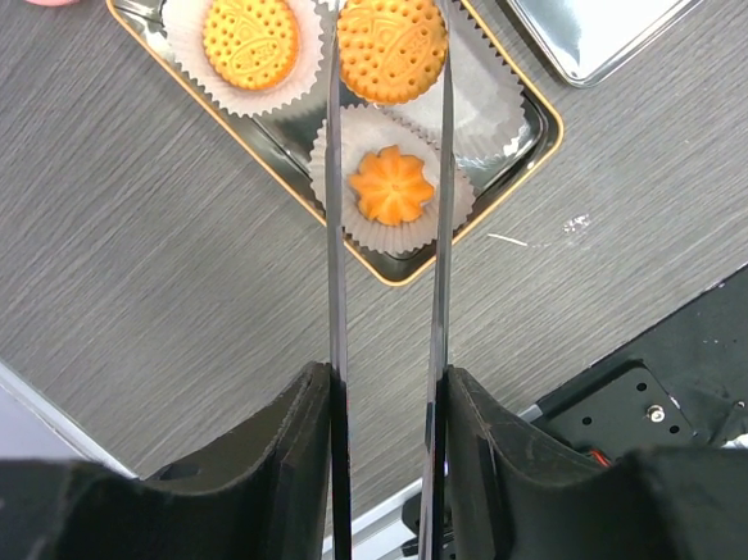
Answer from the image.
If this photo were rotated 90 degrees clockwise, would the round orange cookie located at <250, 35> be above or below the orange flower cookie located at <393, 191>?

above

Compared with the white paper cup located at <367, 128>, does the round orange cookie located at <250, 35> have more room between it and the photo's top edge?

no

Moving rightward in the image from the orange flower cookie located at <393, 191>, is the gripper heading toward or away from the round orange cookie located at <250, 35>?

away from

